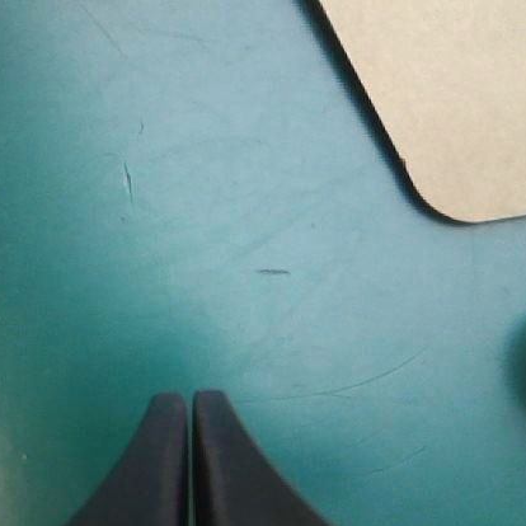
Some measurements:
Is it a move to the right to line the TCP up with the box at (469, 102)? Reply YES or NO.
YES
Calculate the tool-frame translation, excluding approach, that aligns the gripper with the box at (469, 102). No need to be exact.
8 centimetres right; 5 centimetres up
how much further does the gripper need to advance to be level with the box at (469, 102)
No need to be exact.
Approx. 9 centimetres
